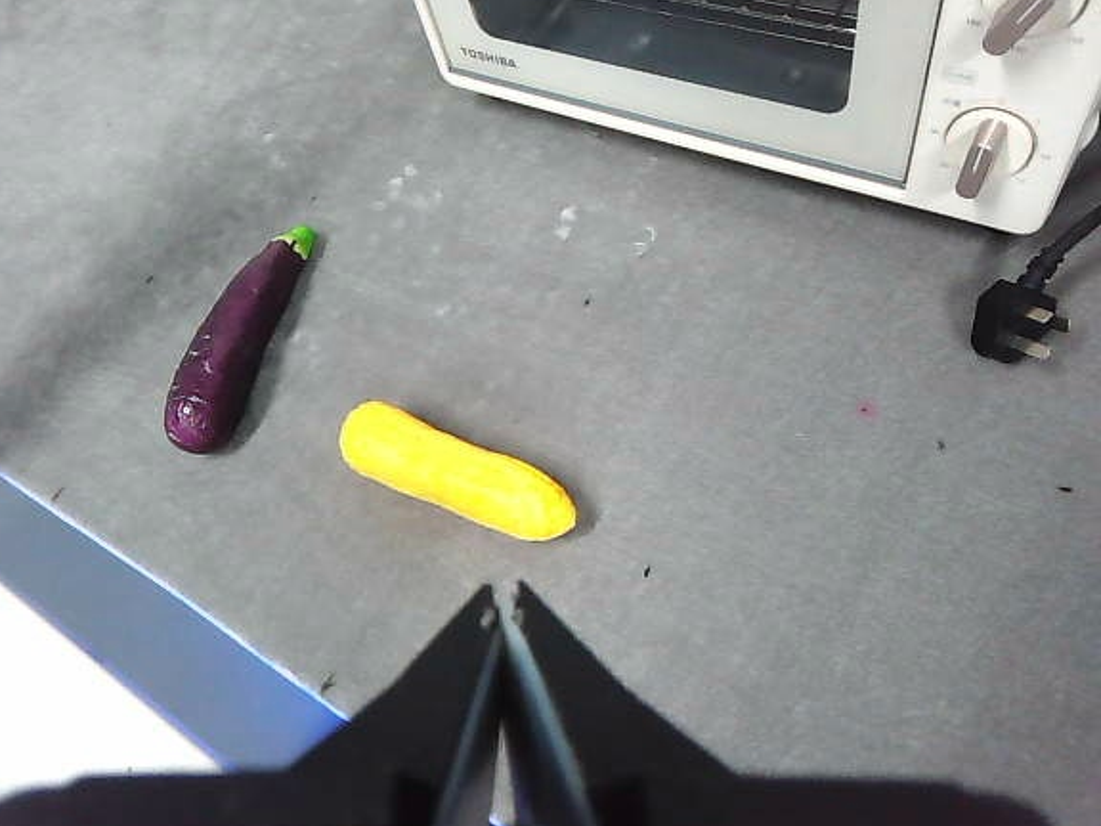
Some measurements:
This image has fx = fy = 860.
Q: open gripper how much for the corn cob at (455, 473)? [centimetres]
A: 3.6 centimetres, roughly.
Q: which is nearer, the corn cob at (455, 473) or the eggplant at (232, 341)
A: The corn cob is closer to the camera.
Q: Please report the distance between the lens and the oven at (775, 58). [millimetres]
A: That's 412 millimetres.
